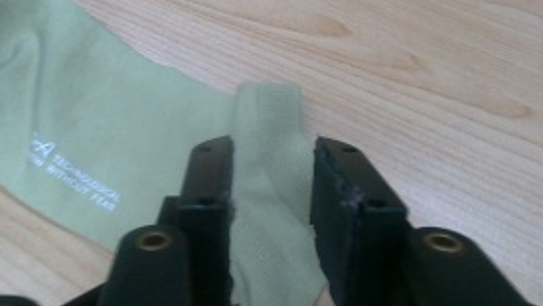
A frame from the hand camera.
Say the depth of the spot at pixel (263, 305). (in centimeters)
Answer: 15.2 cm
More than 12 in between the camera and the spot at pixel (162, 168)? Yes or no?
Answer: No
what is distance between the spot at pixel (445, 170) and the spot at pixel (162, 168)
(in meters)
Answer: 0.113 m
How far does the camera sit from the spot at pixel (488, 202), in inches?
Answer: 6.9 in
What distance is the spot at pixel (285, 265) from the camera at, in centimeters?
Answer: 15.8 cm
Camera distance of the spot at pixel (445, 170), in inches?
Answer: 7.0 in
